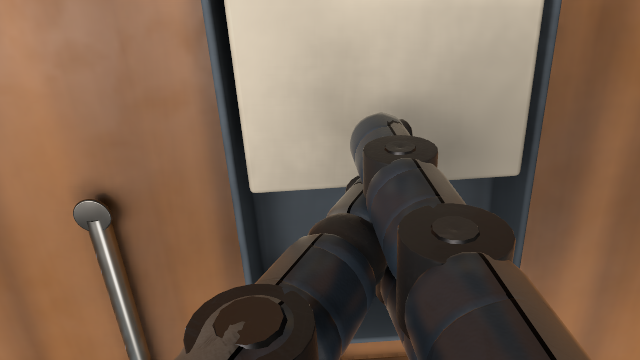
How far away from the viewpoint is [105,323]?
246mm

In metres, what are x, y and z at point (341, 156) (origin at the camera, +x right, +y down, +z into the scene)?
(0.007, -0.008, 0.166)

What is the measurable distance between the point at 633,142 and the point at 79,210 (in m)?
0.238

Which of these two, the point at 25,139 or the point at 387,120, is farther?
the point at 25,139

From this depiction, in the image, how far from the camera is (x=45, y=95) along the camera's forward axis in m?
0.193

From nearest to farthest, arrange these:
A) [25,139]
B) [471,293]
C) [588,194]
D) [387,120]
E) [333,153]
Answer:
[471,293]
[387,120]
[333,153]
[25,139]
[588,194]

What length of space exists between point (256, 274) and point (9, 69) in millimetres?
125

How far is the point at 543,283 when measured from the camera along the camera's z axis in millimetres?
245

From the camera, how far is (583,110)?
20.4cm

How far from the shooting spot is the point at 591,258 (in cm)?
23.9

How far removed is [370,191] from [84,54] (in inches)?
5.57

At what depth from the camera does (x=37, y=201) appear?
0.214 metres

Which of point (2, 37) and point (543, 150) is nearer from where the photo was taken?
point (2, 37)

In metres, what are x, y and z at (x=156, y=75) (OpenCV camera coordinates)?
(-0.064, -0.041, 0.191)

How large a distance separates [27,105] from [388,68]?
0.144 metres

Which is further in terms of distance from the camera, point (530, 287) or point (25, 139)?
point (25, 139)

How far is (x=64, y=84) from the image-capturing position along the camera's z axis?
0.192 m

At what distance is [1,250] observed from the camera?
0.738 feet

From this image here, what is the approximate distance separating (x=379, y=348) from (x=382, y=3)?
18.3 cm

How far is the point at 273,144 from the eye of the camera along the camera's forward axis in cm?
16.3

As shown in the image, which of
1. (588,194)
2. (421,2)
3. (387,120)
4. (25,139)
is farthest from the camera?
(588,194)

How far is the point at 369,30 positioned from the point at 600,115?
4.68 inches

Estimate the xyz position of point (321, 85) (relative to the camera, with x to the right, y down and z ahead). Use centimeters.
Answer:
(0.0, -3.0, 15.4)
